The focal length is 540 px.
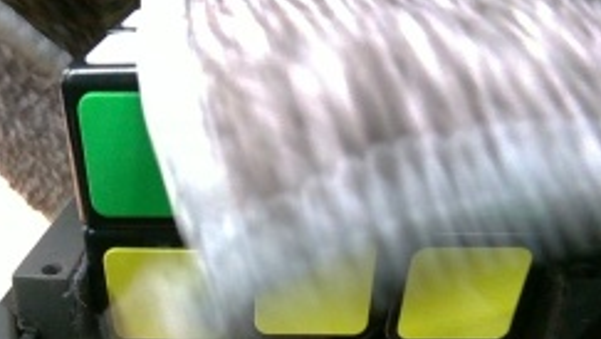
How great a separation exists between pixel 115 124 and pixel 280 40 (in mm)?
28

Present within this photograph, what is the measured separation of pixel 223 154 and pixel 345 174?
0.055 ft

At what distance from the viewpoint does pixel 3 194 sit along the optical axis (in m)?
0.282

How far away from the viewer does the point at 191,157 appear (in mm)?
75

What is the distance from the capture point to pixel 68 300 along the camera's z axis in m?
0.069

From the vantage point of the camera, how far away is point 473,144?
7.5cm

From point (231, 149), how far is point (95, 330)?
0.113ft

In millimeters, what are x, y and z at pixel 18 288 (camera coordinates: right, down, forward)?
(-38, 16, 68)

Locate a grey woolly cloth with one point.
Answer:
(453, 72)

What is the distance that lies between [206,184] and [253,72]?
1.7 cm

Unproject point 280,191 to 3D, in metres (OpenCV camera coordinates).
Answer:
(-0.003, 0.003, 0.074)

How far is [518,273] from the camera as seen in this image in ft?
0.260

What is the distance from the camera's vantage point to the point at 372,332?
3.17 inches

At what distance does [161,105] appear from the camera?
2.86 inches

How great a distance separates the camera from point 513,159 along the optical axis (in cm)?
7.5
